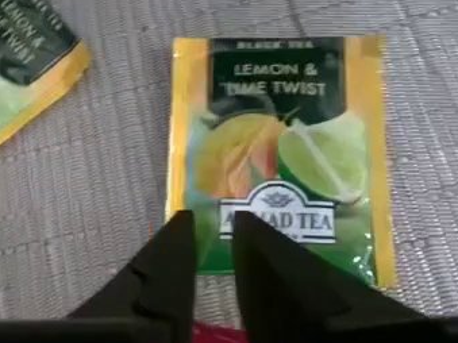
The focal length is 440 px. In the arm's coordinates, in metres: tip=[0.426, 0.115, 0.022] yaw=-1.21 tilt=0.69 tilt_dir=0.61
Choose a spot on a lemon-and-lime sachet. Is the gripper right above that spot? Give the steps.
Lemon-and-lime sachet: pixel (280, 165)
Spot straight below the gripper: (222, 231)
Error right in the image ≈ 0.017 m
Error up in the image ≈ 0.018 m
Image right, in the arm's axes = (cos(yaw), sin(yaw)) = (cos(-1.21), sin(-1.21)) = (0.353, -0.936)
Image up, in the arm's axes = (-sin(yaw), cos(yaw)) = (0.936, 0.353)
Move = error right * image right + error up * image up = 0.017 * (0.353, -0.936) + 0.018 * (0.936, 0.353) = (0.023, -0.010) m
New position = tip + move = (0.426, 0.115) + (0.023, -0.010) = (0.449, 0.105) m
Distance to move = sqrt(0.023^2 + (-0.010)^2) = 0.025 m
Lined up (within 0.02 m)? 0.025 >= 0.02, so no
